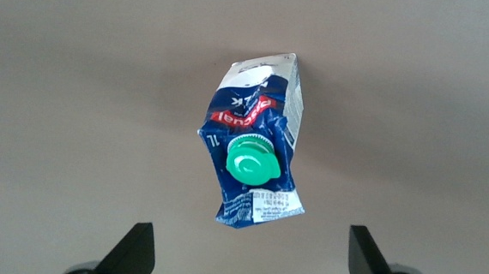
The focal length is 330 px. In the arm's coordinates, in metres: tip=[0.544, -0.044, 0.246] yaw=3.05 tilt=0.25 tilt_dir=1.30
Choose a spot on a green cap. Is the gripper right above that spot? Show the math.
Green cap: at (252, 163)
Spot straight below the gripper: (262, 178)
Gap right in the picture: about -0.005 m
Gap up in the picture: about 0.012 m
Picture right, in the arm's axes = (cos(yaw), sin(yaw)) = (cos(3.05), sin(3.05)) = (-0.996, 0.091)
Picture up, in the arm's axes = (-sin(yaw), cos(yaw)) = (-0.091, -0.996)
Move = gap right * picture right + gap up * picture up = -0.005 * (-0.996, 0.091) + 0.012 * (-0.091, -0.996) = (0.004, -0.012) m
New position = tip + move = (0.544, -0.044) + (0.004, -0.012) = (0.548, -0.056) m
Distance to move = sqrt(0.004^2 + (-0.012)^2) = 0.013 m
Lined up (within 0.02 m)? 0.013 < 0.02, so yes
